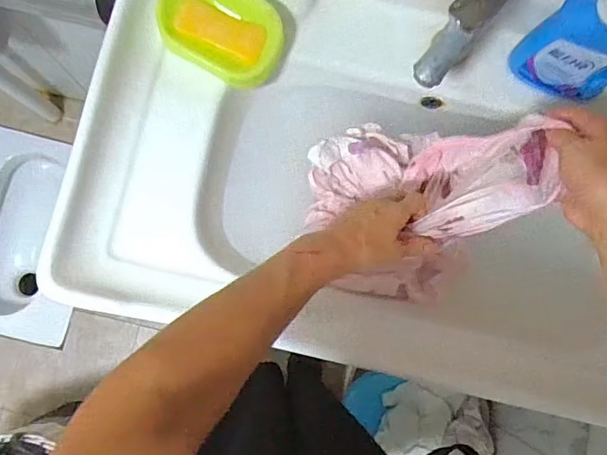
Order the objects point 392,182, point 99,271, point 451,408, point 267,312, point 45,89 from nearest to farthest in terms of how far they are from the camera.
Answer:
point 267,312 → point 99,271 → point 392,182 → point 451,408 → point 45,89

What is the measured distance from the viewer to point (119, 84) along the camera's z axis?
0.557 meters

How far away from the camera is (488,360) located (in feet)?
1.926

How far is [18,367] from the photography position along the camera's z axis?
132.6 cm

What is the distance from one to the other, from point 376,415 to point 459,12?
1.001 m

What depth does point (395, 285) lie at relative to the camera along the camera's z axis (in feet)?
2.007

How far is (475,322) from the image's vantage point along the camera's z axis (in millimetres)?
622

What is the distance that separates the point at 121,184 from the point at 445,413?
3.156ft

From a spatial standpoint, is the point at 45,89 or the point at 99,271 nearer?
the point at 99,271

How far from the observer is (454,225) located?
0.484 m

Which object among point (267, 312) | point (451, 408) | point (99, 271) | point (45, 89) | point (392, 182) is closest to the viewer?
point (267, 312)

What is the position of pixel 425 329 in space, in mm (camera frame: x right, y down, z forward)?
(156, 130, 607)

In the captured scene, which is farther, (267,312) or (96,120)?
(96,120)

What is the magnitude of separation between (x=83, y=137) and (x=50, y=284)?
16.9cm

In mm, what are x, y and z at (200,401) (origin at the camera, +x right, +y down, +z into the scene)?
(-66, 112, 303)

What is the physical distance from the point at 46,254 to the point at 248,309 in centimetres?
28.1

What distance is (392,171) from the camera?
59.8cm

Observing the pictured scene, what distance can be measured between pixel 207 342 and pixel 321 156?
0.346 metres

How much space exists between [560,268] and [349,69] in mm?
399

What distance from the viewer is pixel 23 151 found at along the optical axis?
146.5 cm

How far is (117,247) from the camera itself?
55.6 cm

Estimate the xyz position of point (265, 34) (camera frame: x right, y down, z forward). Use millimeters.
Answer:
(-46, -232, 567)

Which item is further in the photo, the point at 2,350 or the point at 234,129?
the point at 2,350
